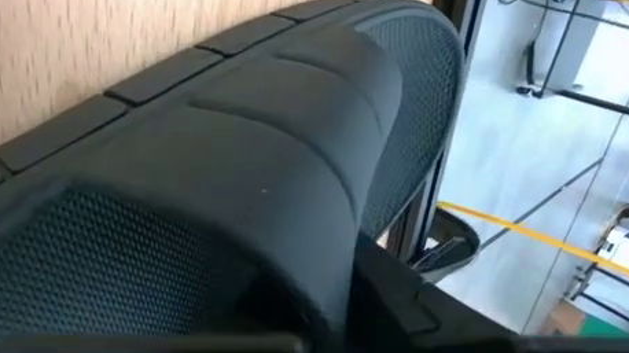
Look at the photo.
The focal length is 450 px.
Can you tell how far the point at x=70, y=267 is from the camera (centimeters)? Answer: It's 8.9 centimeters away.
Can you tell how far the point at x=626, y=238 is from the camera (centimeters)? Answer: It's 374.1 centimeters away.
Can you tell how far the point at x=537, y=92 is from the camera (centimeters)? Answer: It's 233.7 centimeters away.
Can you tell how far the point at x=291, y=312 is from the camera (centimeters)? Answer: It's 6.5 centimeters away.
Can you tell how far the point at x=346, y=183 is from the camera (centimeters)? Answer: It's 9.2 centimeters away.
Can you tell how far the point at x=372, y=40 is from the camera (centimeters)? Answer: It's 13.0 centimeters away.
